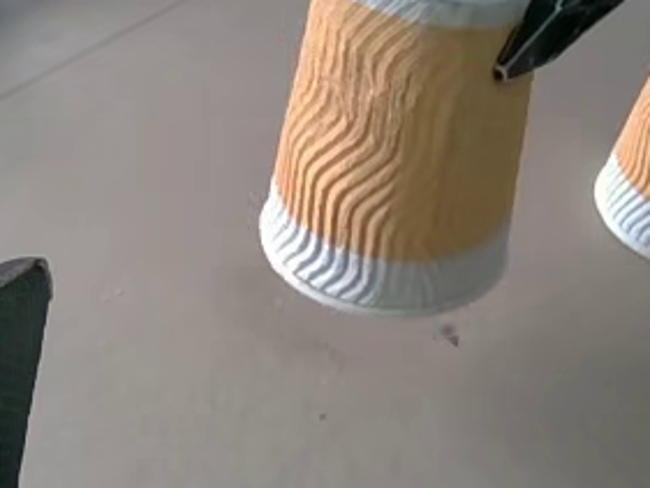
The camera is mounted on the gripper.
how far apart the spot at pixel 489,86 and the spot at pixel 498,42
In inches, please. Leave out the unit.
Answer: 0.5
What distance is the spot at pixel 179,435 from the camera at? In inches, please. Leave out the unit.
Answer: 9.9
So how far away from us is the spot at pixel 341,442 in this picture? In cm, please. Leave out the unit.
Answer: 25.3
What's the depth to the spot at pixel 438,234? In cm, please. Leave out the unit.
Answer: 25.2
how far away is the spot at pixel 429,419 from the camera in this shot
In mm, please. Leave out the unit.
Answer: 261
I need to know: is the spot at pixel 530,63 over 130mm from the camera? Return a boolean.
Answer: true
